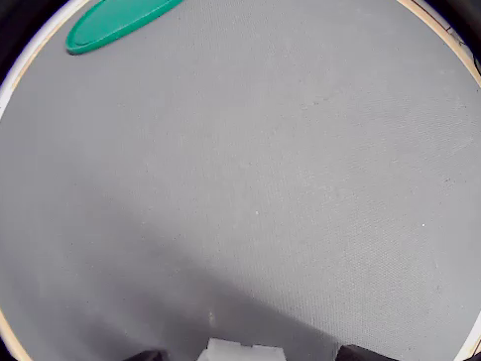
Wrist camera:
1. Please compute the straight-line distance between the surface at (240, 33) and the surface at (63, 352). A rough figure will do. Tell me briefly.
About 164 mm apart.
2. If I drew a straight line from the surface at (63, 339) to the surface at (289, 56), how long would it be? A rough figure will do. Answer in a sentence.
It's about 155 mm.
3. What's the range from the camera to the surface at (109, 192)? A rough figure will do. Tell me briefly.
Around 84 mm.
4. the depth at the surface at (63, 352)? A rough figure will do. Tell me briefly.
Somewhere near 73 mm.
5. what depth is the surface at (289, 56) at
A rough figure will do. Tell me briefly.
Depth: 92 mm.
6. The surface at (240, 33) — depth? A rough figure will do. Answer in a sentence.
It's about 94 mm away.
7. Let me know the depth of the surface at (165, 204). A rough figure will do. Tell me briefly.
83 mm from the camera.
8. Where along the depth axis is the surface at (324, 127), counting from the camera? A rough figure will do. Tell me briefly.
87 mm from the camera.
